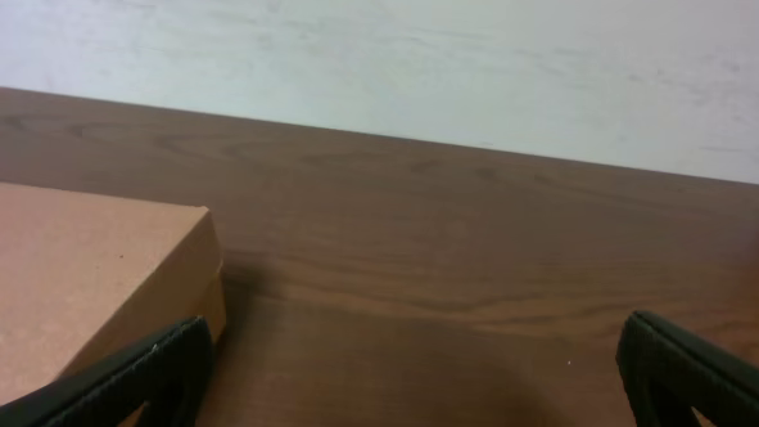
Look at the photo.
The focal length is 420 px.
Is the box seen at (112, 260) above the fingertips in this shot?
Yes.

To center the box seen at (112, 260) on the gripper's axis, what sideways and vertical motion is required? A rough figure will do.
It's 0.14 m left and 0.04 m down in the gripper's frame.

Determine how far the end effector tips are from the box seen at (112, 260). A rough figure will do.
It measures 0.17 m.

